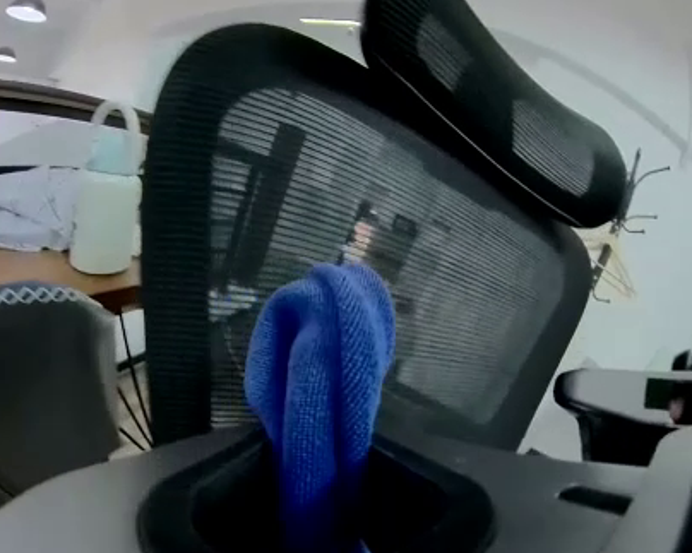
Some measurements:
The blue cloth at [322, 394] is at a depth of 2.6 inches.
From pixel [298, 519] to the blue cloth at [322, 394] it is 1.9 inches.
The offset in depth of pixel [408, 367] relative to pixel [276, 57] is 3.7 inches.
From the lens, pixel [298, 519] is about 2.5 inches away.
Comparing pixel [117, 273] with pixel [345, 303], the object at greater depth is pixel [117, 273].
Pixel [358, 379] is at a depth of 2.8 inches.
Pixel [107, 274] appears at a camera distance of 10.0 inches.
